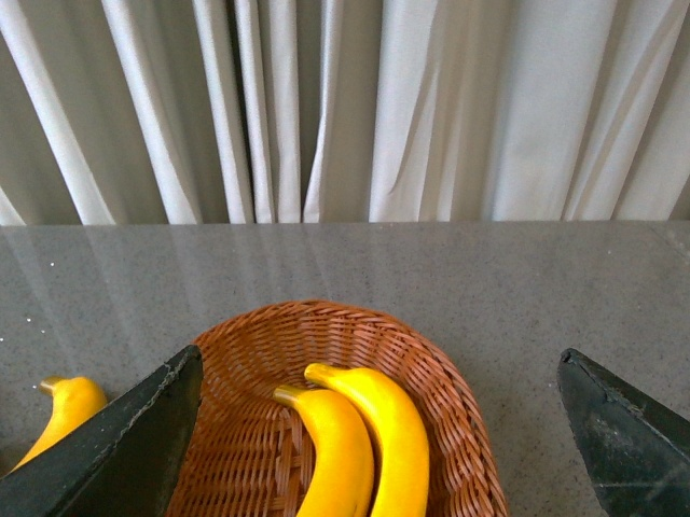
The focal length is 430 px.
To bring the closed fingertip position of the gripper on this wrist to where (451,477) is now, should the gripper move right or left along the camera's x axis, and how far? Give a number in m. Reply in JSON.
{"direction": "right", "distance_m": 0.057}

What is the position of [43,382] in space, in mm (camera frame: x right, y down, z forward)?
(-267, 106, 377)

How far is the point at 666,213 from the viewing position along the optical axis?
608 millimetres

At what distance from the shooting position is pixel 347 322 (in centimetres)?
36.2

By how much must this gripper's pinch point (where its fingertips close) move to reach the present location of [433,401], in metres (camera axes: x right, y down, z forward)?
(0.055, 0.076, 0.205)

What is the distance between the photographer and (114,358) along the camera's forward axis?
1.370 feet

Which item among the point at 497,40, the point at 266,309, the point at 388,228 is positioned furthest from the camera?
the point at 388,228

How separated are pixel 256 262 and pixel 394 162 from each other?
0.22m

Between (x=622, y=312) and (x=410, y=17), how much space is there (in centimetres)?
38.8

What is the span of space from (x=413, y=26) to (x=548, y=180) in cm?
27.5

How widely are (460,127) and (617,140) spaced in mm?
200

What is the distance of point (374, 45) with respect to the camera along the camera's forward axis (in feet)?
1.66

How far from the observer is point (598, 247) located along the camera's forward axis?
0.57 meters

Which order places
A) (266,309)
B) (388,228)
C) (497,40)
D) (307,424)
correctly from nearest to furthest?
(307,424)
(266,309)
(497,40)
(388,228)

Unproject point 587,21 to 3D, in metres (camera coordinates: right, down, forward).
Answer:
(0.260, -0.261, 0.457)

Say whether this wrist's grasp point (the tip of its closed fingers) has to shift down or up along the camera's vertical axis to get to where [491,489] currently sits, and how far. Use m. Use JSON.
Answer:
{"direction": "down", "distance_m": 0.101}

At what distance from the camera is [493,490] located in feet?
0.76

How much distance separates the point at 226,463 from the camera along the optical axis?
1.004ft

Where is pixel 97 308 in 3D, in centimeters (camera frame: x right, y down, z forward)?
(-28.0, 5.1, 48.1)

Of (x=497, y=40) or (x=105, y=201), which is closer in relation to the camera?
(x=497, y=40)

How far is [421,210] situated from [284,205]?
0.642 ft

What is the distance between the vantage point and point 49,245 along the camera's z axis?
0.60 meters

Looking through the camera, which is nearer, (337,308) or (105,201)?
(337,308)

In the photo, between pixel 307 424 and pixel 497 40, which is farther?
pixel 497 40

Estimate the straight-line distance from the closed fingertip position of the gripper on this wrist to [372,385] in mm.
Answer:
228

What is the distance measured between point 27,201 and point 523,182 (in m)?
0.72

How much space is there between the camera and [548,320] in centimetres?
44.7
